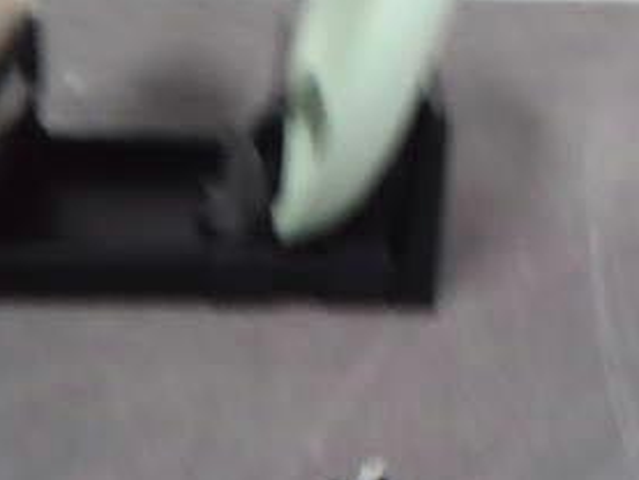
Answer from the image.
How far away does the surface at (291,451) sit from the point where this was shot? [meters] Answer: approx. 0.317 meters
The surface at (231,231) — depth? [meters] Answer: approx. 0.396 meters
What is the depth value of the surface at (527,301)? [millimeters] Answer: approx. 393 millimeters
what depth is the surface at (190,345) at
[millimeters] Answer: approx. 366 millimeters
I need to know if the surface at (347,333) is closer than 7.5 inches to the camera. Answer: nope
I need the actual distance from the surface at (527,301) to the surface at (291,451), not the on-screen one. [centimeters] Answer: approx. 12.3 centimeters
